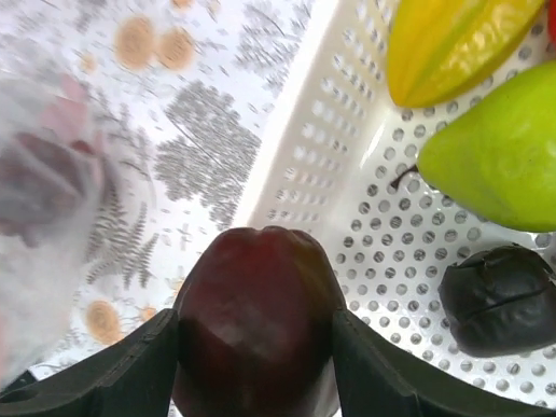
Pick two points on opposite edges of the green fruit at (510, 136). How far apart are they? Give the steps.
Actual size ≈ 6.3 cm
Endpoints: (510, 81), (510, 226)
Size in pixels = 226 − 81 = 145 px
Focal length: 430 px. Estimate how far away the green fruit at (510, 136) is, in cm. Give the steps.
Distance from the camera = focal length × actual size ÷ size in pixels = 430 × 6.3 ÷ 145 = 18.7 cm
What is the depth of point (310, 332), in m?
0.130
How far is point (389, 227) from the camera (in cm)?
26.0
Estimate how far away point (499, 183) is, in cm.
18.1
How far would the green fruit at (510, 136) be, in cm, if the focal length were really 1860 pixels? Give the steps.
Distance from the camera = focal length × actual size ÷ size in pixels = 1860 × 6.3 ÷ 145 = 80.8 cm
